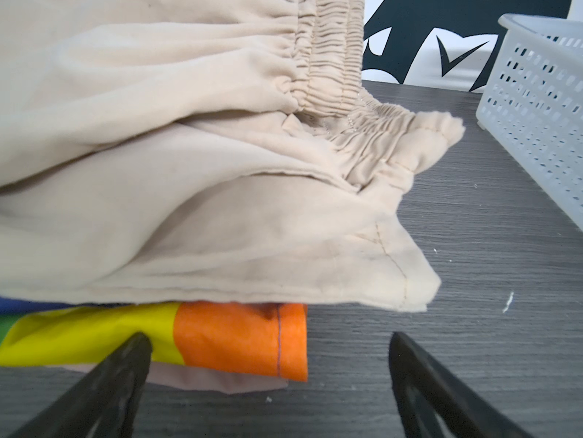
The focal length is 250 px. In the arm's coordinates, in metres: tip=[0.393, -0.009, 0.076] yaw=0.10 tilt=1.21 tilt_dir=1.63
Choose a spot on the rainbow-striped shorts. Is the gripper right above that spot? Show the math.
Rainbow-striped shorts: pixel (103, 330)
Where the gripper would land: (252, 383)
Gap right in the picture ≈ -0.057 m
Gap up in the picture ≈ 0.004 m
Picture right, in the arm's axes = (cos(yaw), sin(yaw)) = (cos(0.10), sin(0.10)) = (0.995, 0.100)
Picture up, in the arm's axes = (-sin(yaw), cos(yaw)) = (-0.100, 0.995)
Move = gap right × picture right + gap up × picture up = -0.057 × (0.995, 0.100) + 0.004 × (-0.100, 0.995) = (-0.057, -0.002) m
Target = tip + move = (0.393, -0.009) + (-0.057, -0.002) = (0.336, -0.011) m
Distance to move = √((-0.057)² + (-0.002)²) = 0.057 m
Lined up (within 0.02 m)? 0.057 ≥ 0.02, so no
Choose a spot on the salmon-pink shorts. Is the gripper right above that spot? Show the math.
Salmon-pink shorts: pixel (221, 380)
Where the gripper would land: (252, 383)
Gap right in the picture ≈ -0.017 m
Gap up in the picture ≈ 0.002 m
Picture right, in the arm's axes = (cos(yaw), sin(yaw)) = (cos(0.10), sin(0.10)) = (0.995, 0.100)
Picture up, in the arm's axes = (-sin(yaw), cos(yaw)) = (-0.100, 0.995)
Move = gap right × picture right + gap up × picture up = -0.017 × (0.995, 0.100) + 0.002 × (-0.100, 0.995) = (-0.017, 0.000) m
Target = tip + move = (0.393, -0.009) + (-0.017, 0.000) = (0.376, -0.009) m
Distance to move = √((-0.017)² + 0.000²) = 0.017 m
Lined up (within 0.02 m)? 0.017 < 0.02, so yes
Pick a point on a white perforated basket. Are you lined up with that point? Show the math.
White perforated basket: pixel (552, 93)
Where the gripper would land: (252, 383)
Gap right in the picture ≈ 0.311 m
Gap up in the picture ≈ 0.229 m
Picture right, in the arm's axes = (cos(yaw), sin(yaw)) = (cos(0.10), sin(0.10)) = (0.995, 0.100)
Picture up, in the arm's axes = (-sin(yaw), cos(yaw)) = (-0.100, 0.995)
Move = gap right × picture right + gap up × picture up = 0.311 × (0.995, 0.100) + 0.229 × (-0.100, 0.995) = (0.287, 0.259) m
Target = tip + move = (0.393, -0.009) + (0.287, 0.259) = (0.680, 0.250) m
Distance to move = √(0.287² + 0.259²) = 0.387 m
Lined up (within 0.02 m)? 0.387 ≥ 0.02, so no
